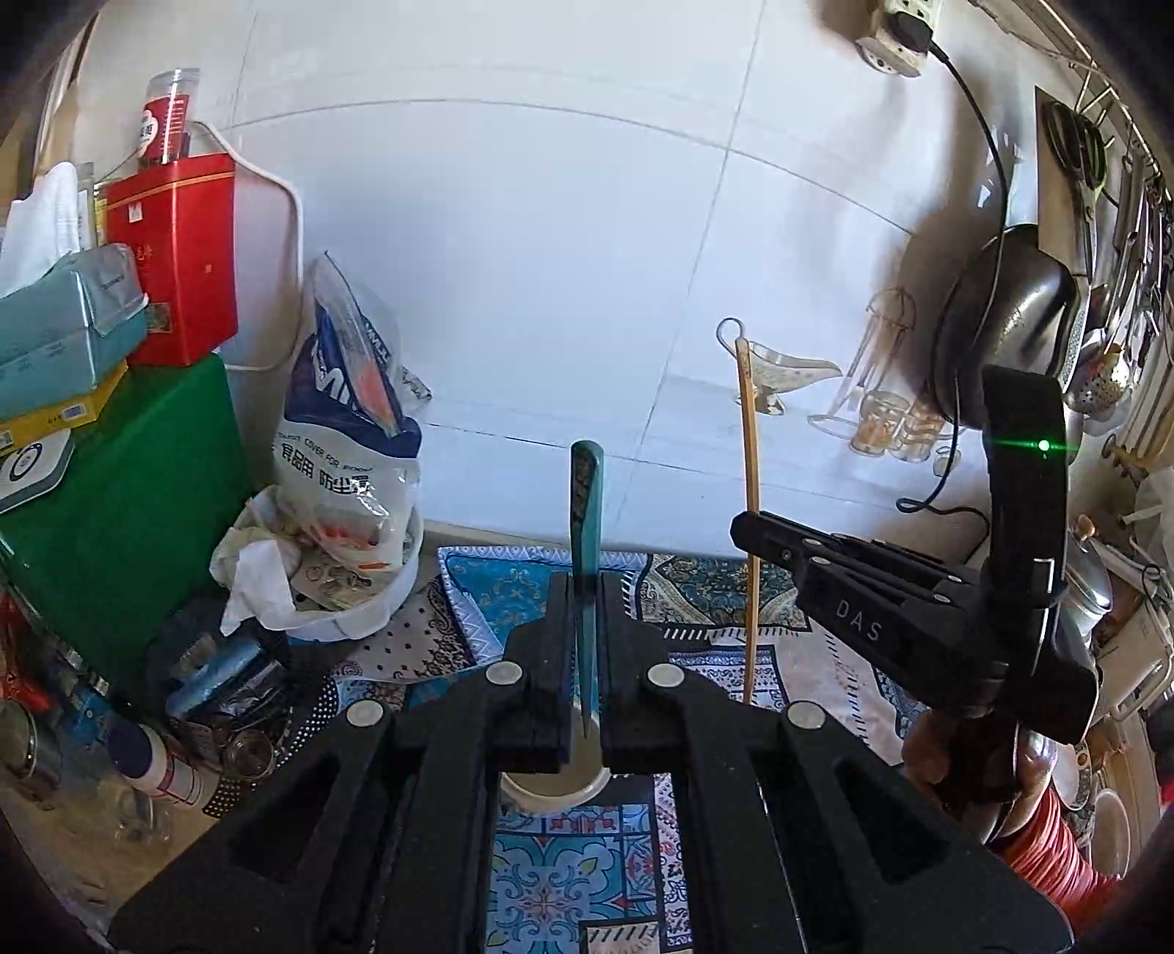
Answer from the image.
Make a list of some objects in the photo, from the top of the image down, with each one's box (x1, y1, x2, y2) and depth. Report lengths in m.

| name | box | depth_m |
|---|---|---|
| printed plastic bag | [273, 256, 421, 575] | 0.293 |
| white cup | [500, 702, 611, 815] | 0.267 |

